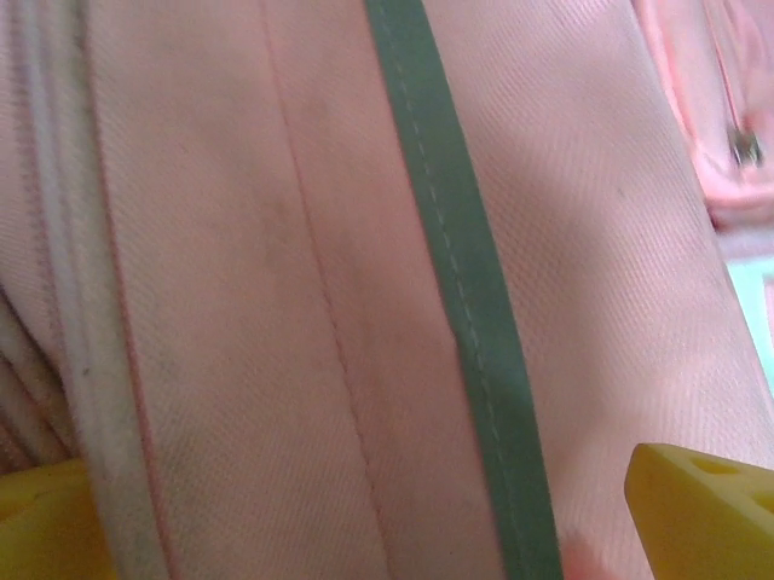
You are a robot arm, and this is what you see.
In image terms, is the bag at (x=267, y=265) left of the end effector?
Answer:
Yep
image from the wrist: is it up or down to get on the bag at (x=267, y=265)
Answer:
up
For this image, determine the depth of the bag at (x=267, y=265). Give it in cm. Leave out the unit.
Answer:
10.9
